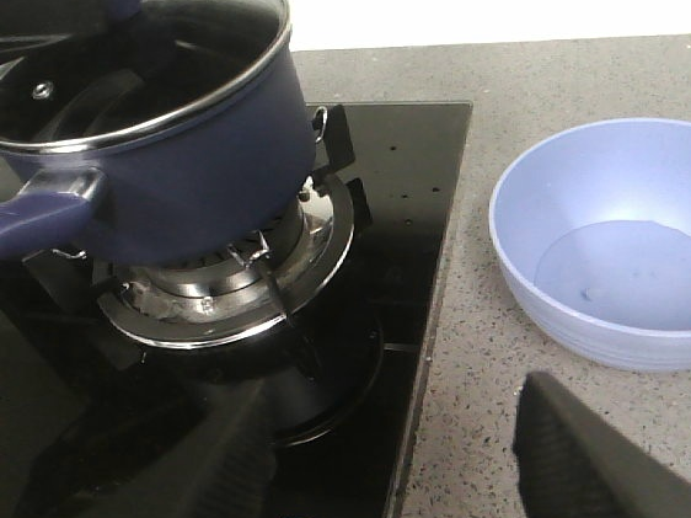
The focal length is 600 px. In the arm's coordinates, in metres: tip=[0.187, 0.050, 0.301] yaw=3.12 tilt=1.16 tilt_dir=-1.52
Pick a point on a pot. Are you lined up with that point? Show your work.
Pot: at (156, 133)
Spot straight below the gripper: below the picture
Error right in the picture ≈ -0.110 m
Error up in the picture ≈ 0.168 m
Picture right, in the arm's axes = (cos(yaw), sin(yaw)) = (cos(3.12), sin(3.12)) = (-1.000, 0.022)
Picture up, in the arm's axes = (-sin(yaw), cos(yaw)) = (-0.022, -1.000)
Move = error right × picture right + error up × picture up = -0.110 × (-1.000, 0.022) + 0.168 × (-0.022, -1.000) = (0.106, -0.170) m
Goal = tip + move = (0.187, 0.050) + (0.106, -0.170) = (0.293, -0.120) m
Distance to move = √(0.106² + (-0.170)²) = 0.200 m
Lined up (within 0.02 m)? 0.200 ≥ 0.02, so no
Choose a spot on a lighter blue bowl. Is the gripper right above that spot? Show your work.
Lighter blue bowl: at (637, 228)
Spot straight below the gripper: below the picture
Error right in the picture ≈ 0.121 m
Error up in the picture ≈ 0.208 m
Picture right, in the arm's axes = (cos(yaw), sin(yaw)) = (cos(3.12), sin(3.12)) = (-1.000, 0.022)
Picture up, in the arm's axes = (-sin(yaw), cos(yaw)) = (-0.022, -1.000)
Move = error right × picture right + error up × picture up = 0.121 × (-1.000, 0.022) + 0.208 × (-0.022, -1.000) = (-0.126, -0.205) m
Goal = tip + move = (0.187, 0.050) + (-0.126, -0.205) = (0.061, -0.155) m
Distance to move = √((-0.126)² + (-0.205)²) = 0.241 m
Lined up (within 0.02 m)? 0.241 ≥ 0.02, so no
